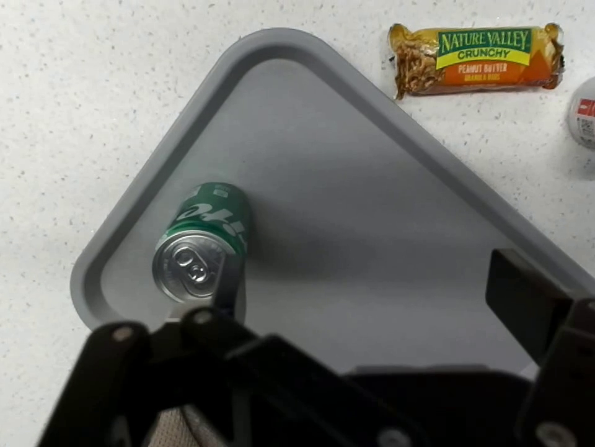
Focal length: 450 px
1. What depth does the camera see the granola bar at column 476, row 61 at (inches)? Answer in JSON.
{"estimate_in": 12.7}
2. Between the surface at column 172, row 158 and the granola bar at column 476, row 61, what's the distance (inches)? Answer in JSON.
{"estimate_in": 9.1}
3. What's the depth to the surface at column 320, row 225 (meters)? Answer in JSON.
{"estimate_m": 0.375}
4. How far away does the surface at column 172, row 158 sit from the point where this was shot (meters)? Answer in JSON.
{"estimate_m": 0.342}
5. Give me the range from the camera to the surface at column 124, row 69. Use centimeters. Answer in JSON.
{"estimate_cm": 32.7}
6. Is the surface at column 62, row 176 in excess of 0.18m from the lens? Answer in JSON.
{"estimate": true}
